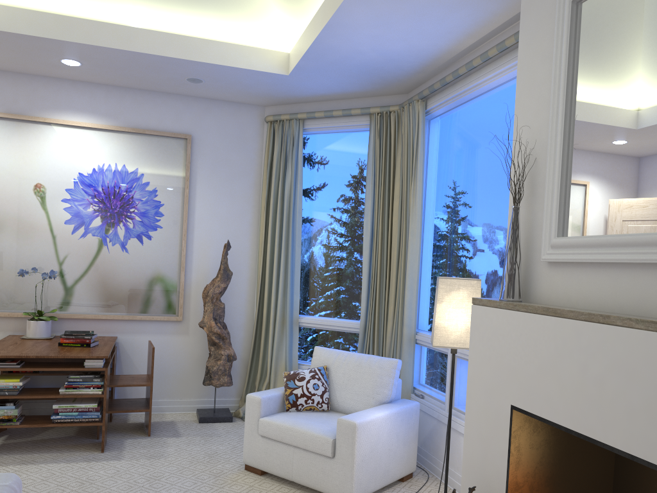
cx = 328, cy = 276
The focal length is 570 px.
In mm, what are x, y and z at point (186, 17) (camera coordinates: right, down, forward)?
(-916, -1675, 3661)

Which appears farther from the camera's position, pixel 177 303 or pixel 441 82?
pixel 177 303

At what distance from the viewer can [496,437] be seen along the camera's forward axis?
204 centimetres

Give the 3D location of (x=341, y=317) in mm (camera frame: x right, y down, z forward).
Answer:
(102, 313, 4406)

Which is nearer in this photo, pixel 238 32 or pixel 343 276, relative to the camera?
pixel 238 32

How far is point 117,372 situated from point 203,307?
812 millimetres

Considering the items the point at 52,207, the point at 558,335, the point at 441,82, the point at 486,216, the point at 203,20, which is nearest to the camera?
the point at 558,335

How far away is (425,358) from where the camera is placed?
3684 millimetres

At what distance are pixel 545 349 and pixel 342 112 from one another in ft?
9.48

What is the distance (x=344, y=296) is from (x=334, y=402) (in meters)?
1.15

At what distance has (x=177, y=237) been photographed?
14.6 feet

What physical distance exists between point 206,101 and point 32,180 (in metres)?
1.43

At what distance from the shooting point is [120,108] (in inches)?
170

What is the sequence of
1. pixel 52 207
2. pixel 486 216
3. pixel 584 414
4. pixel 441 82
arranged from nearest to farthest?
1. pixel 584 414
2. pixel 486 216
3. pixel 441 82
4. pixel 52 207

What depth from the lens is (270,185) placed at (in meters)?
4.59

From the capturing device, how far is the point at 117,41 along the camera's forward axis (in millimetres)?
3523

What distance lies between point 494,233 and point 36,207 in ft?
10.6

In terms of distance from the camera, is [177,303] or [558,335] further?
[177,303]

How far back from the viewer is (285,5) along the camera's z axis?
3.57m

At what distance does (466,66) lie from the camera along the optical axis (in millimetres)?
3157

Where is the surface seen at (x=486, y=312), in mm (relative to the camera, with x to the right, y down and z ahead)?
(596, 135, 2140)

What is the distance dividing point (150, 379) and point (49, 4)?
246 cm

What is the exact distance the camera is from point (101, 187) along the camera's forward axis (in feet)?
14.1
